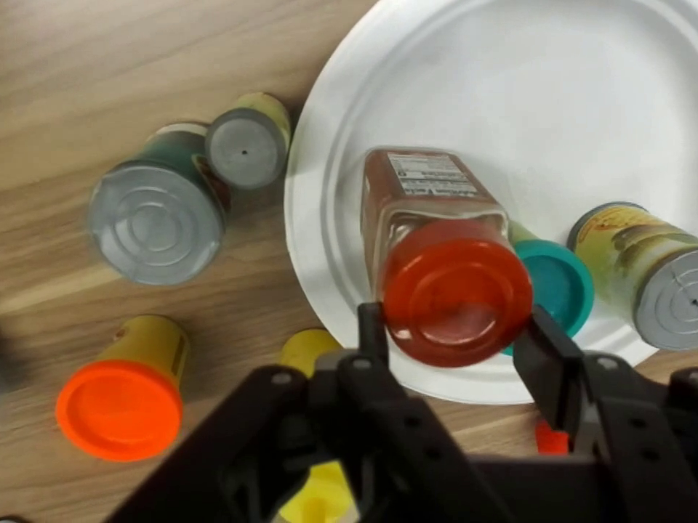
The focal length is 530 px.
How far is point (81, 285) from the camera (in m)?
0.259
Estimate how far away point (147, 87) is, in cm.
22.2
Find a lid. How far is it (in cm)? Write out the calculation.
Pixel: (118, 404)
Endpoints: (56, 410), (182, 410)
Size in pixels = 182 − 56 = 126 px
Real size ≈ 5.1 cm
Distance from the camera = focal length × real size / size in pixels = 530 × 5.1 / 126 = 21.5 cm
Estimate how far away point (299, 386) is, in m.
0.118
